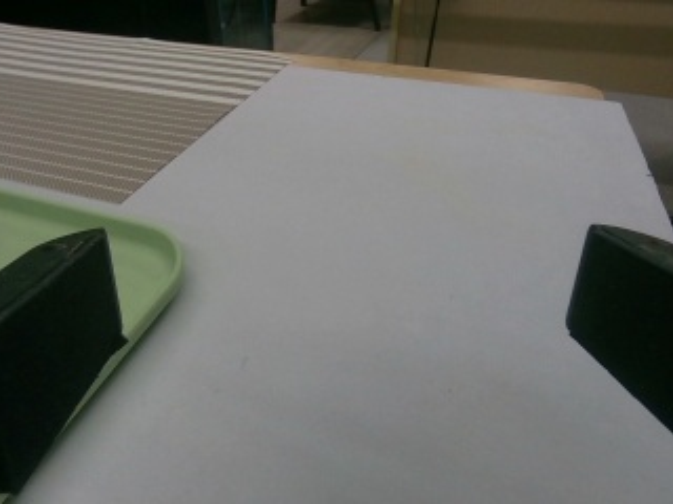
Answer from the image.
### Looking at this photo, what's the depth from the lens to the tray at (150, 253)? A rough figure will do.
22 centimetres

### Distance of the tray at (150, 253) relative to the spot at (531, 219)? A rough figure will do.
20 centimetres

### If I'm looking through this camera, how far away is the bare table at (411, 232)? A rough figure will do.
25 centimetres

